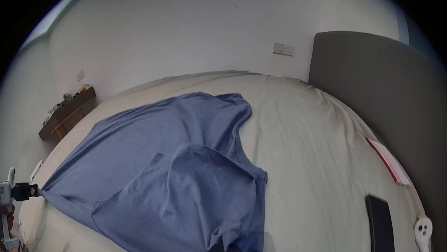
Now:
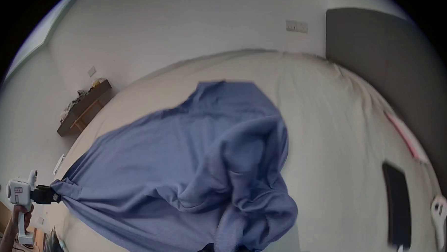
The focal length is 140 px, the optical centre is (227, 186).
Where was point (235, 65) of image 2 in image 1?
[218, 86]
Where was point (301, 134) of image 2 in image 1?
[281, 168]
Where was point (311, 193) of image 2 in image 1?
[290, 238]
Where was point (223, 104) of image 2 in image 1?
[199, 130]
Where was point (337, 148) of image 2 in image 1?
[320, 183]
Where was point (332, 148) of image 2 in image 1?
[314, 183]
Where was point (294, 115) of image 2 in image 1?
[275, 145]
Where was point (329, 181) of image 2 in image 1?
[311, 223]
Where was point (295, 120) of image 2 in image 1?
[276, 151]
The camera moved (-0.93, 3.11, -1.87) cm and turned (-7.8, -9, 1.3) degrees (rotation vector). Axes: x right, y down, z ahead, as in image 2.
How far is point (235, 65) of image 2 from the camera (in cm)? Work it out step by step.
Same point in image 1: (218, 86)
Lens distortion: too large to triangulate
Depth ≈ 49.1 cm
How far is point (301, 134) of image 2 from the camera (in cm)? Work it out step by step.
Same point in image 1: (281, 168)
Lens distortion: too large to triangulate
Depth ≈ 21.1 cm
